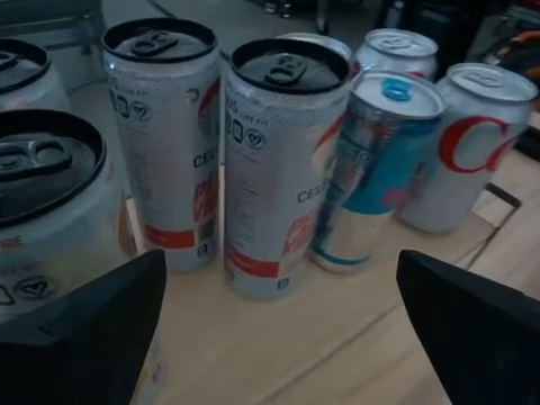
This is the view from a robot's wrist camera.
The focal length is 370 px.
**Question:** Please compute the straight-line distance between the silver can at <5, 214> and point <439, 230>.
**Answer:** 299 millimetres

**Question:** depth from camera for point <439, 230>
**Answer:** 304 millimetres

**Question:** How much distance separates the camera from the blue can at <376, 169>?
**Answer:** 205 millimetres

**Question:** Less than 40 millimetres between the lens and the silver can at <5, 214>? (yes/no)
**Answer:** No

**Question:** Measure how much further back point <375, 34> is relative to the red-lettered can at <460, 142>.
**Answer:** 52 millimetres

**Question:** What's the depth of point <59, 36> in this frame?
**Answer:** 2353 millimetres

